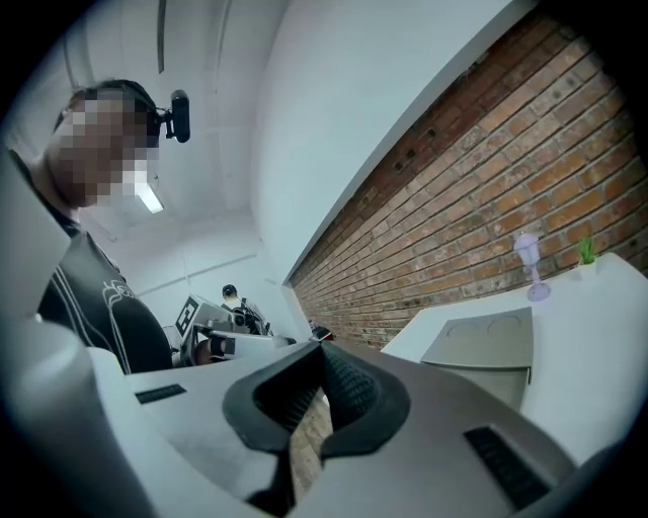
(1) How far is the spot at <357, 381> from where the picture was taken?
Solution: 68 mm
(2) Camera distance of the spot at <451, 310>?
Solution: 488 mm
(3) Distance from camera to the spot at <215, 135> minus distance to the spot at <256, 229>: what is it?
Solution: -1285 mm
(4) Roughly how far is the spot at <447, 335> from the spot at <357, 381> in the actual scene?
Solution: 401 mm
